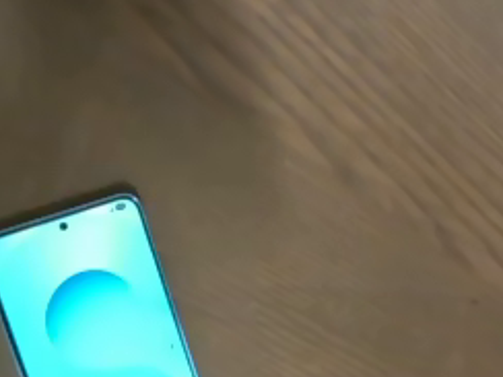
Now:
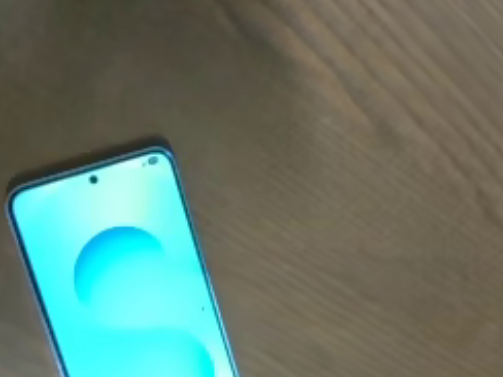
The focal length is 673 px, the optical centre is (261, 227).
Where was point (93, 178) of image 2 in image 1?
[63, 224]
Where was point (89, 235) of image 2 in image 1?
[60, 279]
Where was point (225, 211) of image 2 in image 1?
[192, 252]
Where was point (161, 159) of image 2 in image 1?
[129, 205]
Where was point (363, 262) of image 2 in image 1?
[329, 298]
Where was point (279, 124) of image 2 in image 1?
[242, 168]
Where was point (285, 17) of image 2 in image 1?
[245, 68]
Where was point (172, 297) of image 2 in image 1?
[142, 337]
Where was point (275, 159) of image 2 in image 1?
[239, 202]
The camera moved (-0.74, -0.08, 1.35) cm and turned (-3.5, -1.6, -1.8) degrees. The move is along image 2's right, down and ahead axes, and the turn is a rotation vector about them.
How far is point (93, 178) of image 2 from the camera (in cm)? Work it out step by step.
In image 1: (63, 224)
Lens distortion: small
With the camera's turn undone = (63, 224) rotated by (3.5, 1.6, 1.8) degrees = (84, 177)
Disparity in x = 84 - 93 = -9 px, too small to triangulate
Estimated depth ≈ 26.6 cm
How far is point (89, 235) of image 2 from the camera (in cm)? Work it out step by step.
In image 1: (60, 279)
Lens distortion: small
With the camera's turn undone = (60, 279) rotated by (3.5, 1.6, 1.8) degrees = (80, 232)
Disparity in x = 80 - 89 = -9 px, too small to triangulate
Estimated depth ≈ 26.6 cm
